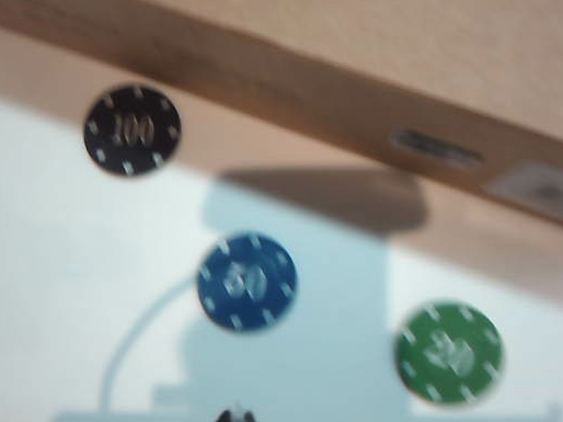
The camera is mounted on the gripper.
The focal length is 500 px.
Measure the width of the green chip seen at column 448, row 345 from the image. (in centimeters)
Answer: 3.9 cm
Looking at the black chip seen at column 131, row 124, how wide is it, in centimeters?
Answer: 3.9 cm
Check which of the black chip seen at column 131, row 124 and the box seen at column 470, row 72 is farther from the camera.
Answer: The black chip
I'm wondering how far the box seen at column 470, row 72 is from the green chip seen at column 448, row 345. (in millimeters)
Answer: 103 mm
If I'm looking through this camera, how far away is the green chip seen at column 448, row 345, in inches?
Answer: 7.3 in
